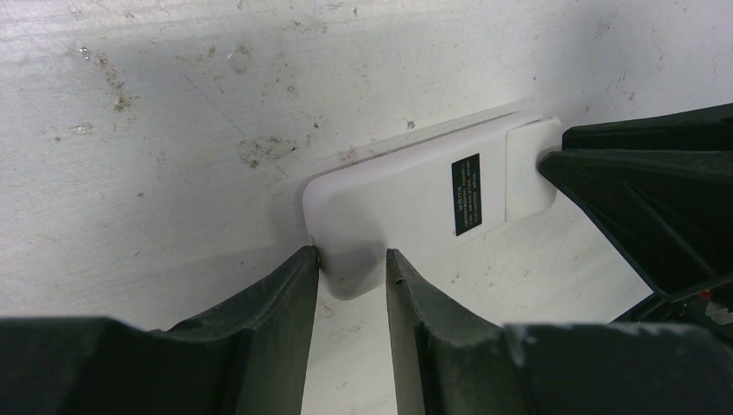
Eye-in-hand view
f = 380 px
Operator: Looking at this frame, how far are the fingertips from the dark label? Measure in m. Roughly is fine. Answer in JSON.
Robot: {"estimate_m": 0.07}
